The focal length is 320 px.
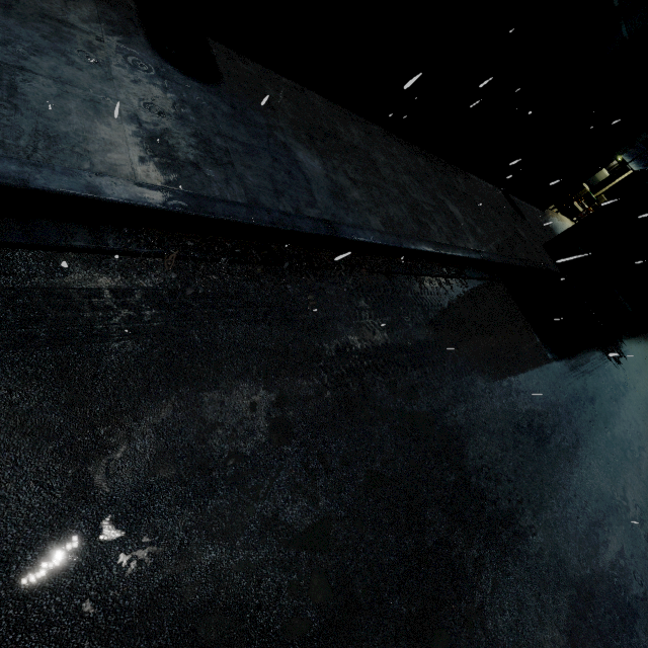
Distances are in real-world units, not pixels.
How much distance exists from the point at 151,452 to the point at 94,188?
237cm

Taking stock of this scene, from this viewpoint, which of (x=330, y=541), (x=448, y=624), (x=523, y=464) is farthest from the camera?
(x=523, y=464)

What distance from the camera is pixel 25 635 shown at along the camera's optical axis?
1708 millimetres

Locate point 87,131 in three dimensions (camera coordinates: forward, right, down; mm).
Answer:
(3232, -2359, -1924)

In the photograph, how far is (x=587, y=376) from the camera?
8.91 meters

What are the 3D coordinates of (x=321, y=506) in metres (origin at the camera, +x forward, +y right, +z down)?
(2.94, -0.02, 1.66)

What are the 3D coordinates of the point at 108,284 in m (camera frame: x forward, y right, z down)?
(2.87, -1.90, -0.35)

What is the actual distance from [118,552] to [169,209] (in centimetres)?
291

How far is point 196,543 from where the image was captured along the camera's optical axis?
7.55 feet

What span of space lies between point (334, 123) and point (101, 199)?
5708mm

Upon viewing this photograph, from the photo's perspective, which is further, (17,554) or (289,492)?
(289,492)

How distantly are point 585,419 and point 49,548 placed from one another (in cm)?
931

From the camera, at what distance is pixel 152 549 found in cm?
215

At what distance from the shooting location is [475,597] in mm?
3361

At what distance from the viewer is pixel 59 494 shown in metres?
2.04

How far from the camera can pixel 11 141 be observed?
2.74 metres

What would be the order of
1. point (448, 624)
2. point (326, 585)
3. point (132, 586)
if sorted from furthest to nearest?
point (448, 624) > point (326, 585) > point (132, 586)

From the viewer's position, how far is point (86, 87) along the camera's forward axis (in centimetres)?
352

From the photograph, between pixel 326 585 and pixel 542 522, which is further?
pixel 542 522

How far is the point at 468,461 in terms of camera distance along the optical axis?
4.37m

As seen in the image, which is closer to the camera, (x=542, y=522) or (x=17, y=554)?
(x=17, y=554)

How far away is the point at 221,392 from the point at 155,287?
1.20 metres

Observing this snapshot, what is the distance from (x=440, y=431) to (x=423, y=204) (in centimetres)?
546
